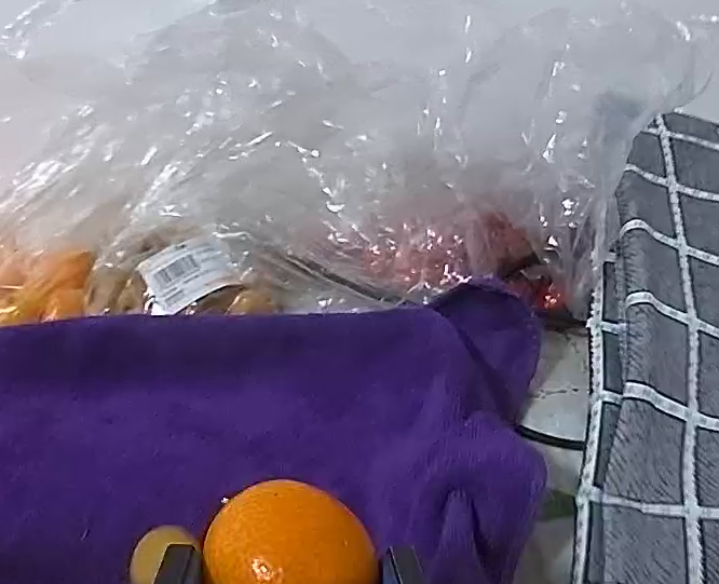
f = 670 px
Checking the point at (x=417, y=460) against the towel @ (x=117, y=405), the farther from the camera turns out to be the towel @ (x=117, y=405).
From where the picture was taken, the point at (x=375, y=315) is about 29 cm away.
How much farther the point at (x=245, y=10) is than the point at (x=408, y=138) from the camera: 7 cm.
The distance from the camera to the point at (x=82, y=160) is 39 cm.
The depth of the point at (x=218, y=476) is 25 cm.
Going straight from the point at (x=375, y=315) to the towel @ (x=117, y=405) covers 13 cm.
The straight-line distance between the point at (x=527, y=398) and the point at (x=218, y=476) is 14 cm.
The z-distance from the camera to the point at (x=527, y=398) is 29 cm.
